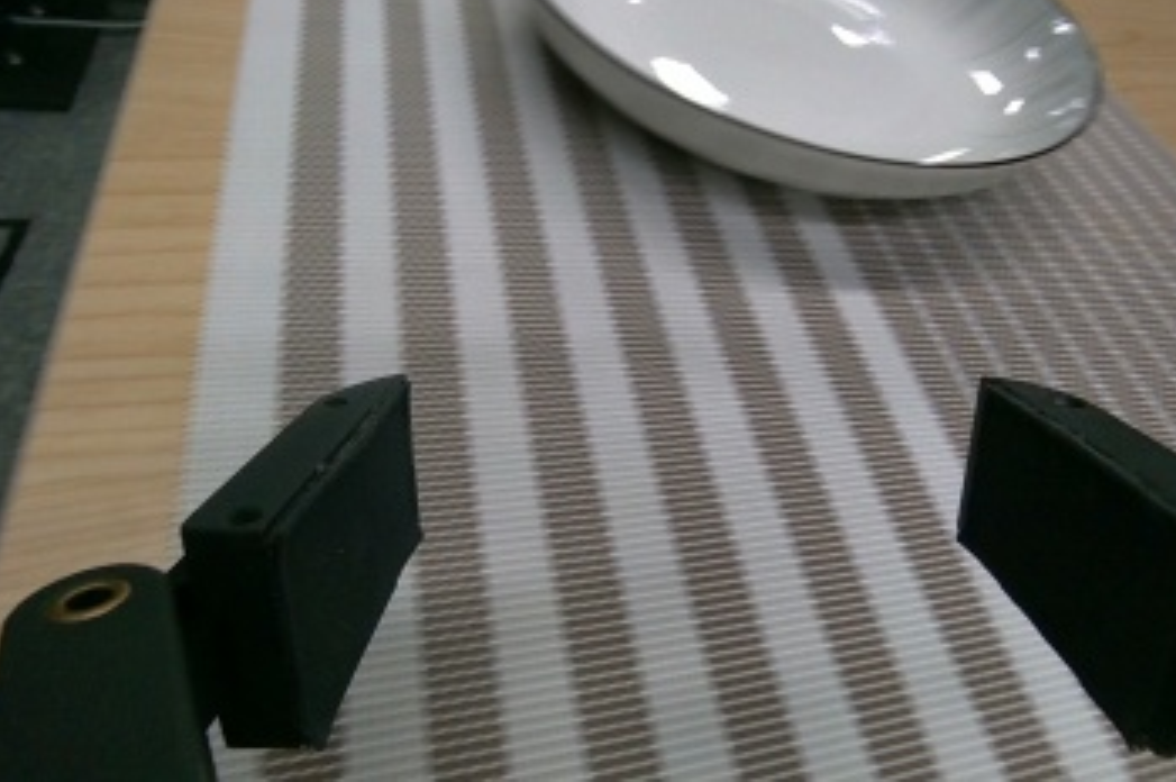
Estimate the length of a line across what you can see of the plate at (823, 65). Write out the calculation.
Physical size ~ 14.5 cm
Opposite edges: (591, 85), (1103, 85)
Apparent size = 1103 - 591 = 512 px
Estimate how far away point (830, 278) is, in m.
0.184
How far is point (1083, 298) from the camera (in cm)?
19.9
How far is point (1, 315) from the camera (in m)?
0.830
